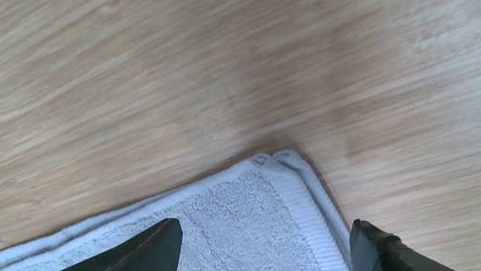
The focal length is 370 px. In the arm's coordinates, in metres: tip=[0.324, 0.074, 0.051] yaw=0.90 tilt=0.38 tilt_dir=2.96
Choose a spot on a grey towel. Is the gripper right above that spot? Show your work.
Grey towel: pixel (240, 261)
Spot straight below the gripper: (279, 180)
Error right in the picture ≈ -0.023 m
Error up in the picture ≈ -0.059 m
Picture right, in the arm's axes = (cos(yaw), sin(yaw)) = (cos(0.90), sin(0.90)) = (0.622, 0.783)
Picture up, in the arm's axes = (-sin(yaw), cos(yaw)) = (-0.783, 0.622)
Move = error right * picture right + error up * picture up = -0.023 * (0.622, 0.783) + (-0.059) * (-0.783, 0.622) = (0.032, -0.055) m
Goal = tip + move = (0.324, 0.074) + (0.032, -0.055) = (0.356, 0.019) m
Distance to move = sqrt(0.032^2 + (-0.055)^2) = 0.064 m
Lined up (within 0.02 m)? 0.064 >= 0.02, so no
